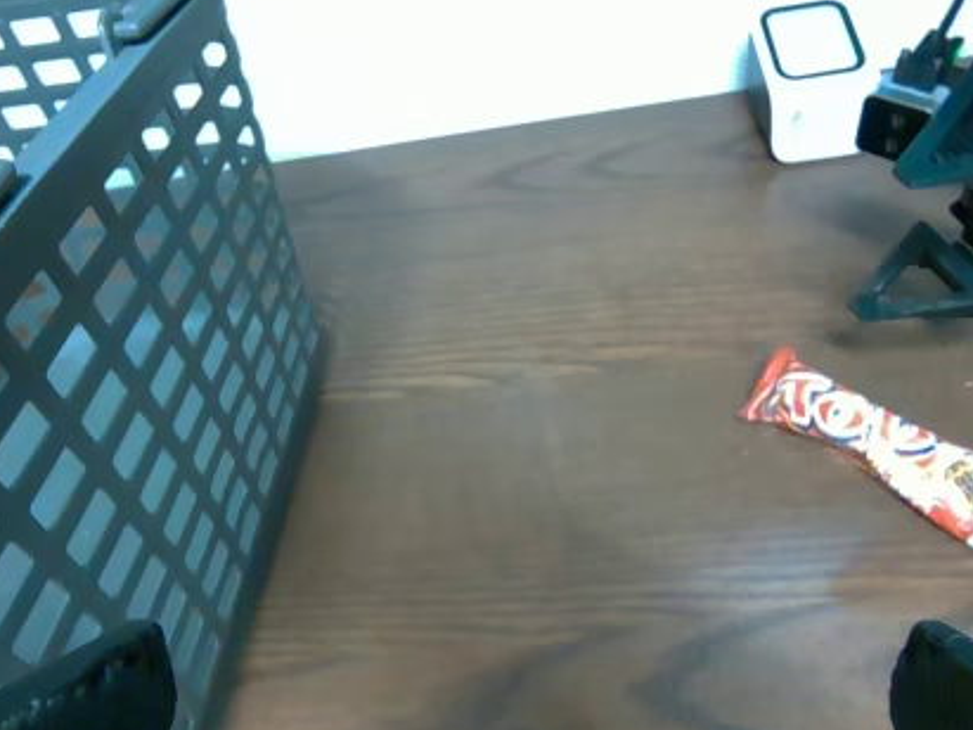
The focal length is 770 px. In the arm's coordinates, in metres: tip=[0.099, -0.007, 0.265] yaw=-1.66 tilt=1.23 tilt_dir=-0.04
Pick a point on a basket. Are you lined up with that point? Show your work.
Basket: pixel (43, 349)
Where the gripper would land if lowered vertically: below the picture
Offset right in the picture ~ -0.159 m
Offset up in the picture ~ 0.131 m
Picture right, in the arm's axes = (cos(yaw), sin(yaw)) = (cos(-1.66), sin(-1.66)) = (-0.089, -0.996)
Picture up, in the arm's axes = (-sin(yaw), cos(yaw)) = (0.996, -0.089)
Move = offset right * picture right + offset up * picture up = -0.159 * (-0.089, -0.996) + 0.131 * (0.996, -0.089) = (0.145, 0.147) m
Target = tip + move = (0.099, -0.007) + (0.145, 0.147) = (0.244, 0.140) m
Length of the move = sqrt(0.145**2 + 0.147**2) = 0.206 m
Lined up (within 0.02 m)? 0.206 >= 0.02, so no
